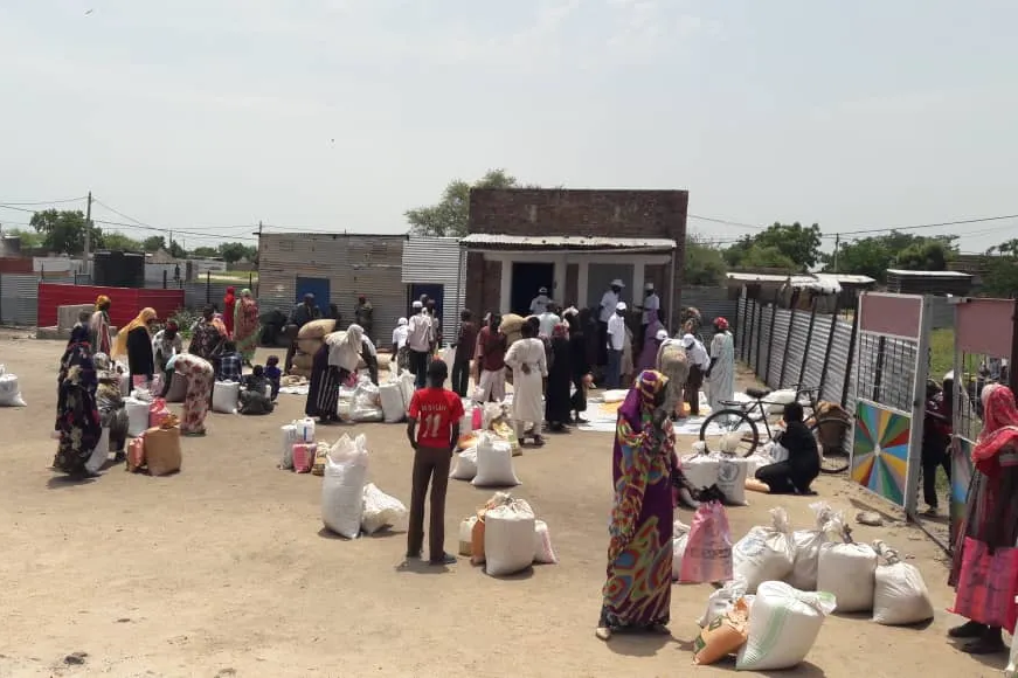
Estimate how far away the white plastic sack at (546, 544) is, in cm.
729.3
